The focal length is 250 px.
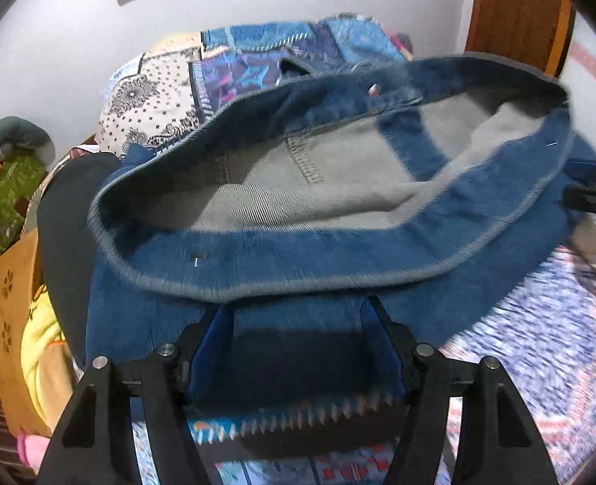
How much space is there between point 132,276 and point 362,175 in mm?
144

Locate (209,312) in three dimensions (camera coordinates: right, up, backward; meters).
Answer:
(-0.036, -0.029, -0.094)

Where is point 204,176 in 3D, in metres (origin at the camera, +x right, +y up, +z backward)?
(-0.056, 0.039, -0.136)

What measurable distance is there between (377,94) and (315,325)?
164 mm

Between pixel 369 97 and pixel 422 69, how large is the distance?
0.064 meters

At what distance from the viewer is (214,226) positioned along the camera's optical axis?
0.130 metres

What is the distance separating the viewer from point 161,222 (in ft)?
0.412

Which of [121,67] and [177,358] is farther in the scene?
[121,67]

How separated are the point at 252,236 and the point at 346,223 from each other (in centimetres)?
5.2

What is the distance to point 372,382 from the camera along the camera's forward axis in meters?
0.101

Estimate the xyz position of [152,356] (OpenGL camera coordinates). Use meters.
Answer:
(-0.048, -0.038, -0.065)

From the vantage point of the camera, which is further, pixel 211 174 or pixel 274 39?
pixel 274 39

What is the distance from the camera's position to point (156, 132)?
27.7cm

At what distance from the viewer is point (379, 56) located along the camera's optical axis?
0.430m

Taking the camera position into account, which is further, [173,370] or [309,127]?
[309,127]

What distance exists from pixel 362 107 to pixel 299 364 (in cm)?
16.9

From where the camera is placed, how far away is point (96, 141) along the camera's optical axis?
290mm

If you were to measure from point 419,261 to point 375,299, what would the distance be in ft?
0.105

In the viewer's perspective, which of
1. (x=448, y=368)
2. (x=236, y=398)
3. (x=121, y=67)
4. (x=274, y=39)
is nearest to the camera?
(x=448, y=368)

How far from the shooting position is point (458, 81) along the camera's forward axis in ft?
0.519

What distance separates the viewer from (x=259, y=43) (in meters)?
0.395

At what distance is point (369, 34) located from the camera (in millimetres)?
439

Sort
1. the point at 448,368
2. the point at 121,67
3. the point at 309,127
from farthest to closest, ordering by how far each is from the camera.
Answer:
the point at 121,67 > the point at 309,127 > the point at 448,368
